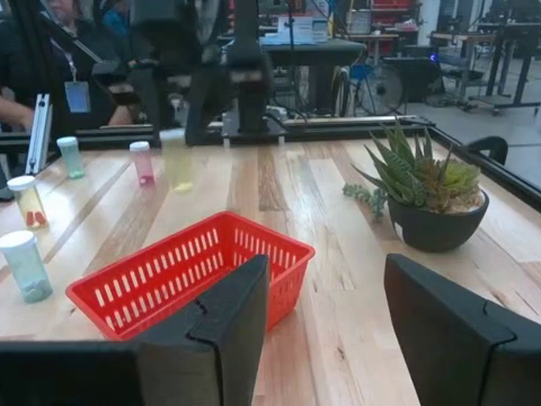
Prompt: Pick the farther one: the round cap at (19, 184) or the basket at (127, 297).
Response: The round cap, it's more distant.

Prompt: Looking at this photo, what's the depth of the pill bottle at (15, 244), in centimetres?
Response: Around 30.3cm.

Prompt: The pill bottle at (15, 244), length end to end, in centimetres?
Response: I'd put the pill bottle at (15, 244) at 6.6cm.

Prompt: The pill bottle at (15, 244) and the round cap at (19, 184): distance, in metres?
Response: About 0.153m apart.

